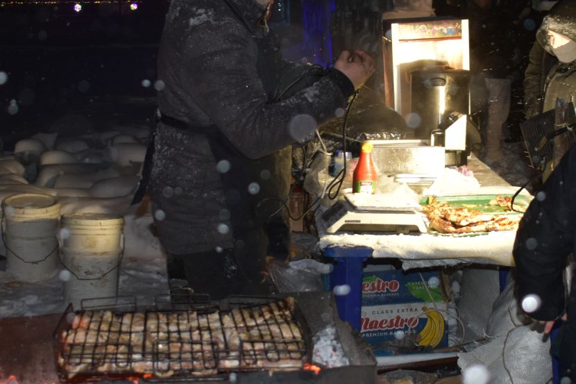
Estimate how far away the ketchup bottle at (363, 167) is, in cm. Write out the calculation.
Opposite edges: (366, 140), (366, 193)
Physical size ≈ 32.5 cm
Size in the image = 193 - 140 = 53 px
Focal length ≈ 820 px
Distance from the camera = focal length × physical size / size in the image = 820 × 32.5 / 53 = 502.8 cm
